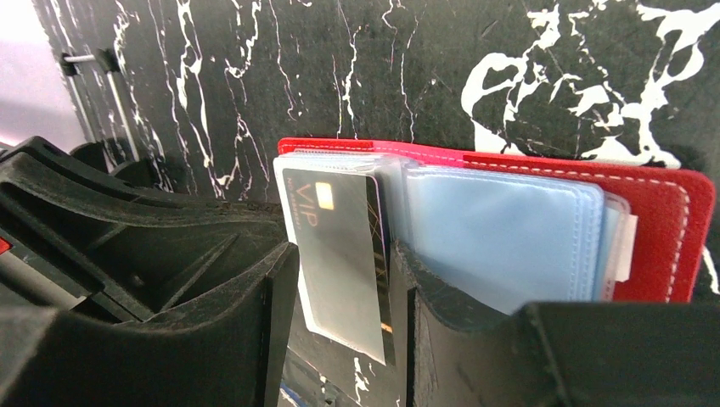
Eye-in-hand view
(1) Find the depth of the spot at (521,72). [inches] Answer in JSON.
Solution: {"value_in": 4.0}
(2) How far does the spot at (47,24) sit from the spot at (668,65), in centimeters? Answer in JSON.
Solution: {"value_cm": 57.9}
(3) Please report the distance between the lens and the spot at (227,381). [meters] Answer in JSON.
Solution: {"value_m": 0.067}
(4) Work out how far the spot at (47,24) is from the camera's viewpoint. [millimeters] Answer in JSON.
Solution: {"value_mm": 422}
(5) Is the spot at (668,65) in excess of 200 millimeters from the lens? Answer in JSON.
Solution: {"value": false}
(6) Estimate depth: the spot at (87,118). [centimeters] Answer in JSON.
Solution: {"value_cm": 45.0}
